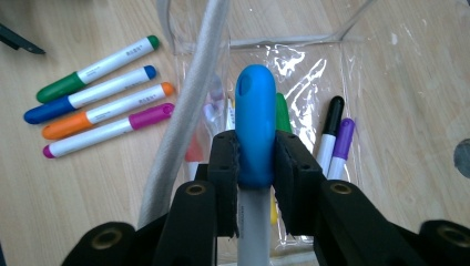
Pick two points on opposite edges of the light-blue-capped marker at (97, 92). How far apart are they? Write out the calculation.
Actual span: about 13.6 cm
Edges: (24, 120), (156, 70)
Span in pixels = sqrt((156 - 24)^2 + (120 - 70)^2) = 141 px
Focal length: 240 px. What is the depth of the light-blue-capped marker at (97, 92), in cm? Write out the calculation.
Distance = focal length * actual span / span in pixels = 240 * 13.6 / 141 = 23.1 cm
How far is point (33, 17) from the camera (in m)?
0.263
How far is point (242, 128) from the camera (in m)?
0.095
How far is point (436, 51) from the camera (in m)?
0.299
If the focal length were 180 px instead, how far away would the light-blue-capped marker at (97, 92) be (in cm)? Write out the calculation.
Distance = focal length * actual span / span in pixels = 180 * 13.6 / 141 = 17.4 cm
